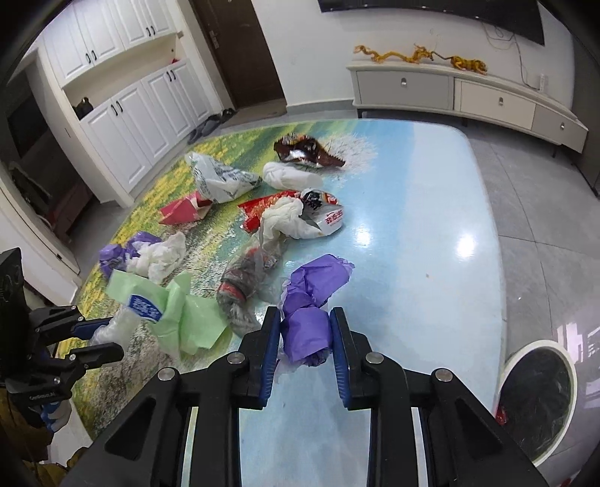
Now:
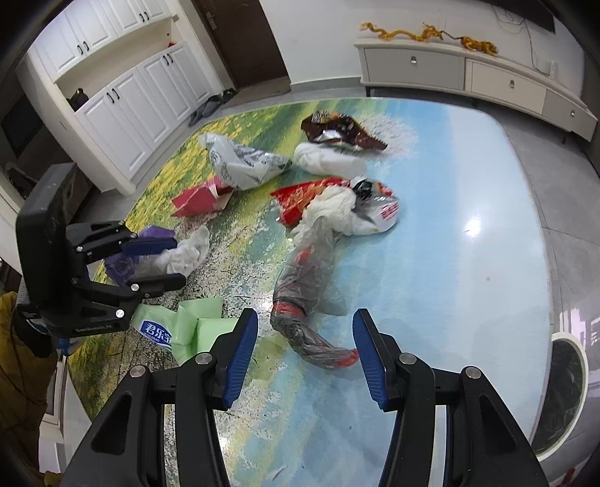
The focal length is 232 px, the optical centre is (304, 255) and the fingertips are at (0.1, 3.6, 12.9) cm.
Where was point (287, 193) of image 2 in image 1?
[252, 205]
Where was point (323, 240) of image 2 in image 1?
[269, 241]
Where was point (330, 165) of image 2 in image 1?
[291, 181]
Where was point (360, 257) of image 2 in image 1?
[305, 257]
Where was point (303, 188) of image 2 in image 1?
[264, 200]
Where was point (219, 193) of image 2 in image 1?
[199, 205]
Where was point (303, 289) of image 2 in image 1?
[246, 276]
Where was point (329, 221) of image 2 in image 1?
[277, 226]
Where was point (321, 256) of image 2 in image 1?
[265, 252]
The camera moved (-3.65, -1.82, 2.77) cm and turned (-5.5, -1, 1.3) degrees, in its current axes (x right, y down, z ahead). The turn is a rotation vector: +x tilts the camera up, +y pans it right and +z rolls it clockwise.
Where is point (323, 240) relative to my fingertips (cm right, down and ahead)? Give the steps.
Match in image 1: (269, 241)
Lens distortion: small
Corrected for the turn = (269, 241) rotated by (5.5, 1, -1.3) degrees = (272, 219)
Parallax in x = 272 - 323 = -51 px
Pixels from centre = 272 - 304 = -32 px
Depth = (focal length × move right - pixels from centre × move ahead) / parallax = (232 × (-3.65) - (-32) × 2.77) / (-51) = (-846.8 - (-88.64)) / (-51) = -758.16 / (-51) = 14.9 cm
Right of the camera = (x - centre x) × depth / focal length = (323 - 304) × 14.9 / 232 = 1.2 cm
Down from the camera = (y - centre y) × depth / focal length = (240 - 255) × 14.9 / 232 = -1.0 cm
From the fingertips = (right, down, depth) - fingertips = (1.2, -1.0, 14.9) - (0.1, 3.6, 12.9) = (1.1, -4.6, 2.0) cm
Between the fingers? no
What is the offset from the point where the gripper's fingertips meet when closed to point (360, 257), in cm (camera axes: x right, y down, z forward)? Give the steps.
Match in image 1: (305, 257)
Lens distortion: small
Corrected for the turn = (305, 257) rotated by (5.5, 1, -1.3) degrees = (309, 235)
Parallax in x = 309 - 360 = -51 px
Pixels from centre = 309 - 304 = 5 px
Depth = (focal length × move right - pixels from centre × move ahead) / parallax = (232 × (-3.65) - 5 × 2.77) / (-51) = (-846.8 - 13.85) / (-51) = -860.65 / (-51) = 16.9 cm
Right of the camera = (x - centre x) × depth / focal length = (360 - 304) × 16.9 / 232 = 4.1 cm
Down from the camera = (y - centre y) × depth / focal length = (257 - 255) × 16.9 / 232 = 0.1 cm
From the fingertips = (right, down, depth) - fingertips = (4.1, 0.1, 16.9) - (0.1, 3.6, 12.9) = (4.0, -3.5, 4.0) cm
Between the fingers? no
